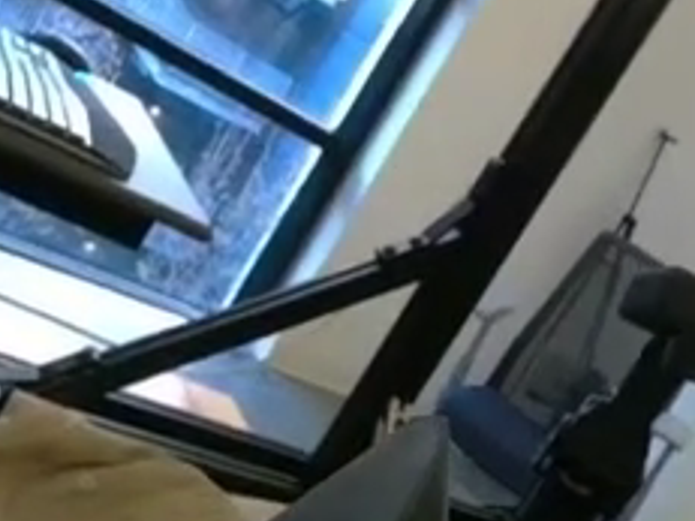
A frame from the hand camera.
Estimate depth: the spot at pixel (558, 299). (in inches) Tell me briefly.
Along the camera's viewing axis, the spot at pixel (558, 299) is 111.9 in out.
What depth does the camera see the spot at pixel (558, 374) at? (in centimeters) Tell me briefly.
The range from the camera to the spot at pixel (558, 374) is 277.2 cm.
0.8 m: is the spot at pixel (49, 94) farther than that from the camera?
Yes.
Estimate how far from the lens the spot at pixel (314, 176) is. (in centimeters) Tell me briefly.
The distance from the camera to the spot at pixel (314, 176) is 358.6 cm.
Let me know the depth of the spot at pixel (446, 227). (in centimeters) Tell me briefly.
The spot at pixel (446, 227) is at a depth of 67.6 cm.
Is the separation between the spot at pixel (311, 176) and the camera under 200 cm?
No.
